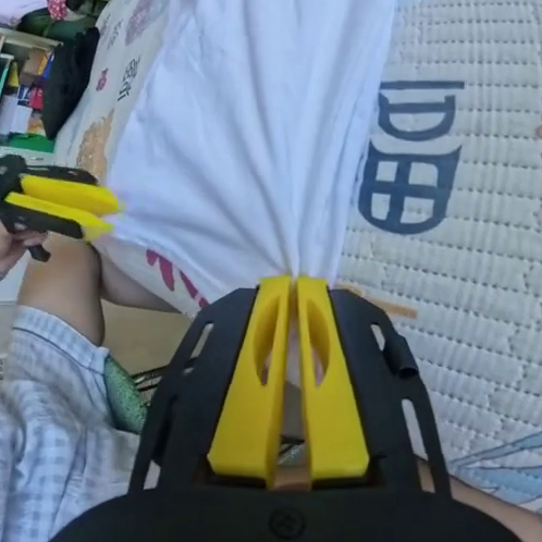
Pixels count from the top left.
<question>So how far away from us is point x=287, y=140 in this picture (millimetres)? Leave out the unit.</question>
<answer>150</answer>
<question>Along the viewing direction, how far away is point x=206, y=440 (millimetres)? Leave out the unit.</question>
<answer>62</answer>
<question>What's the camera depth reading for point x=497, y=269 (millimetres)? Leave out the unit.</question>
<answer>93</answer>
